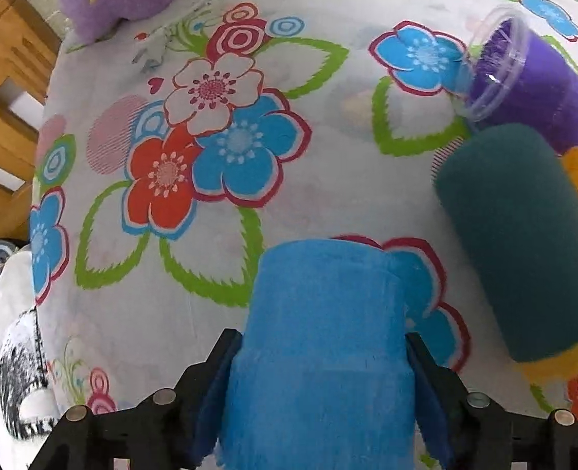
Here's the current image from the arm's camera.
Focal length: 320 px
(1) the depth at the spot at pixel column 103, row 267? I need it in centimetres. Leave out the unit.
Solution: 17.1
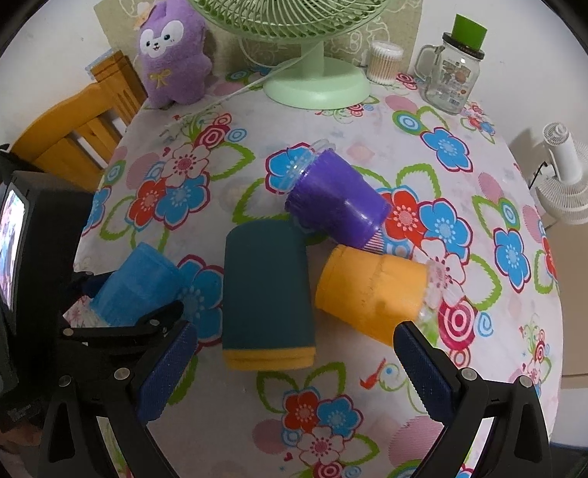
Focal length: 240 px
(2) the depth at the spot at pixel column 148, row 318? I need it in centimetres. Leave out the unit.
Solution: 13.5
